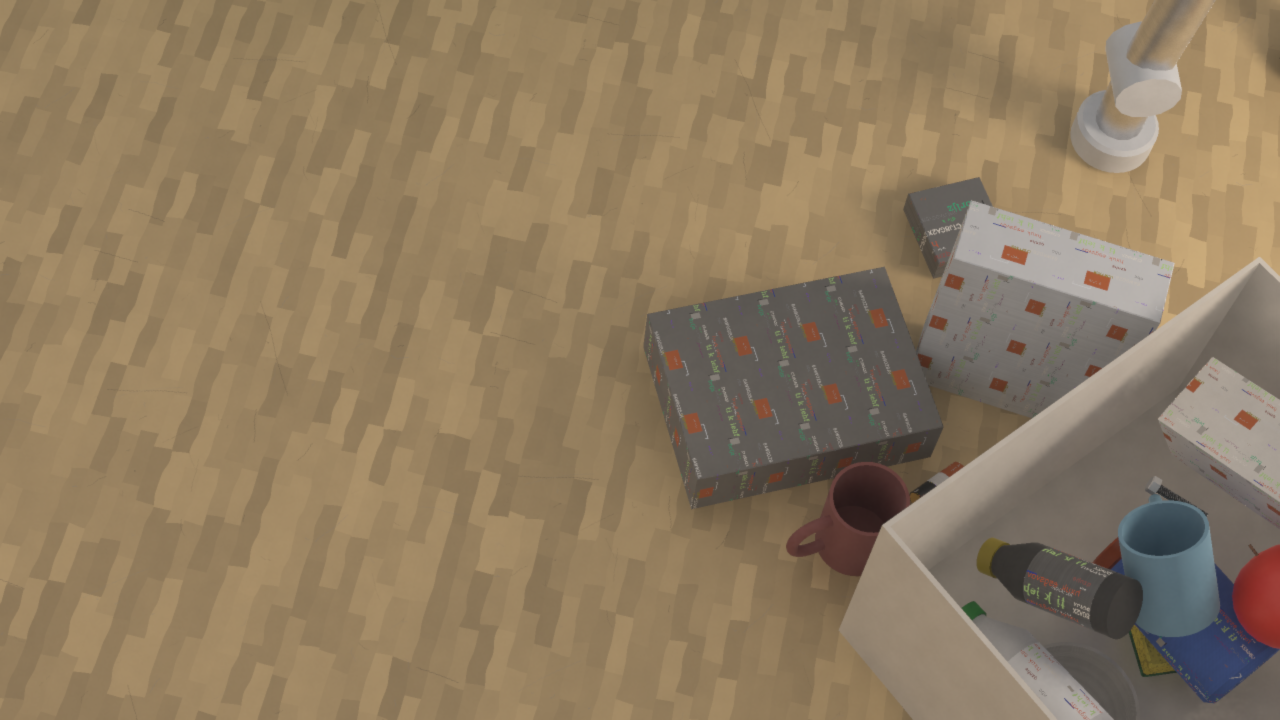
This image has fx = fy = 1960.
How far off is the spot at 734,713 from whoever took this picture? Use meters. No need to be exact.
1.6m

Need depth of the bottle at pixel 1064,585 from the camera. Use meters. No need to be exact.
1.5m

the camera and the spot at 1039,299 more than 3m apart? (Y/N)
N

Say which is more distant from the camera: the spot at 1238,94 or the box at pixel 789,386.
The spot at 1238,94

need distance the mug at pixel 858,506 to the spot at 333,385
Use meters. No need to be exact.
0.5m

How far is the spot at 734,713 away from the bottle at pixel 1064,585? Use meters. No need to be exact.
0.3m

what is distance of the mug at pixel 858,506 to the camera
Use meters. No need to be exact.
1.7m

